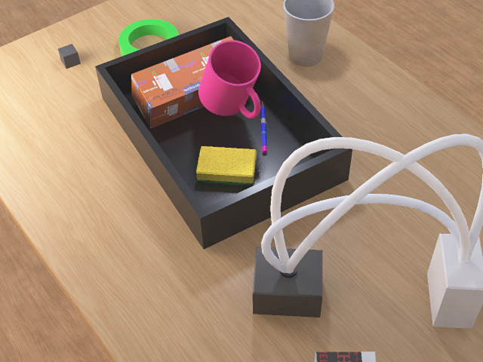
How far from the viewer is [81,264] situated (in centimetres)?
105.0

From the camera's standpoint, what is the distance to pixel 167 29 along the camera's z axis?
1364 mm

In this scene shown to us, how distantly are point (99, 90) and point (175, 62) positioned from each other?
171 mm

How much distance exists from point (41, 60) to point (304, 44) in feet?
1.62

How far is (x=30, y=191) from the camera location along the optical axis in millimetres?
1142

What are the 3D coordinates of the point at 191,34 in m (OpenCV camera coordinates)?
(-0.088, -0.259, 1.272)

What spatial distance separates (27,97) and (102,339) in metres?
0.52

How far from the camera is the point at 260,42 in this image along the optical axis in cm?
137.1

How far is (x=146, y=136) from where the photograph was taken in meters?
1.11

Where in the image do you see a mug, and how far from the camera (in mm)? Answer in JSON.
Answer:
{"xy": [234, 70], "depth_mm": 1191}

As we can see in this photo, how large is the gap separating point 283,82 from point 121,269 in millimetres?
403

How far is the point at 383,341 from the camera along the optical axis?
3.144 ft

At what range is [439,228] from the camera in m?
1.08

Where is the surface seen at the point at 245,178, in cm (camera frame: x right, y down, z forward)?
(0.6, -0.4, 112.1)

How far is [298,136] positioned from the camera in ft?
3.95

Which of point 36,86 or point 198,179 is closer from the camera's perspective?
point 198,179

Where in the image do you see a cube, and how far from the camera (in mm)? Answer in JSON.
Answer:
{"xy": [69, 56], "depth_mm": 1318}

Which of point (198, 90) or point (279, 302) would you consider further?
point (198, 90)

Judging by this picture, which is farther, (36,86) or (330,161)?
(36,86)
